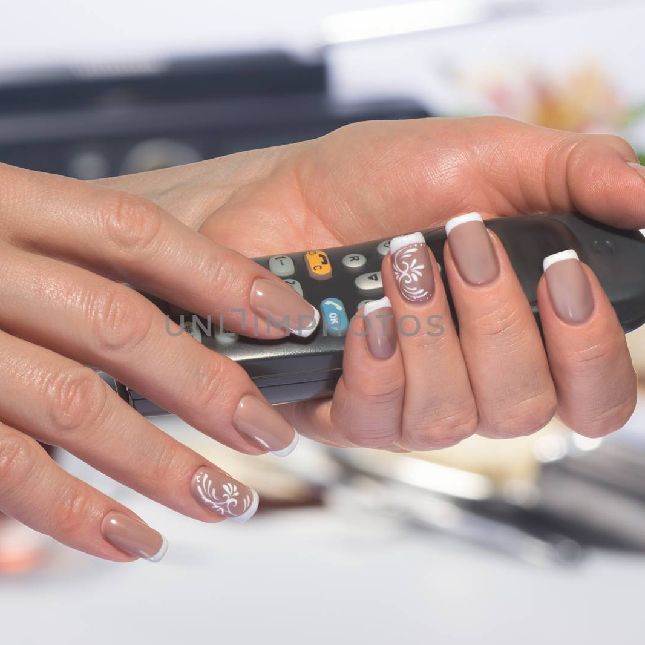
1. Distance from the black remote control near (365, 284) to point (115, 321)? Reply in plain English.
Estimated: 3.0 in.
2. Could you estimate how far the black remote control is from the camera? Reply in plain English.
The camera is 13.0 in from the black remote control.
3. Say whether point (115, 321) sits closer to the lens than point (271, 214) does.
yes
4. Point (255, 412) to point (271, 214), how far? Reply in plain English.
I'd say 4.3 in.
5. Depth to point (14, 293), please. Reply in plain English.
11.5 in or so.
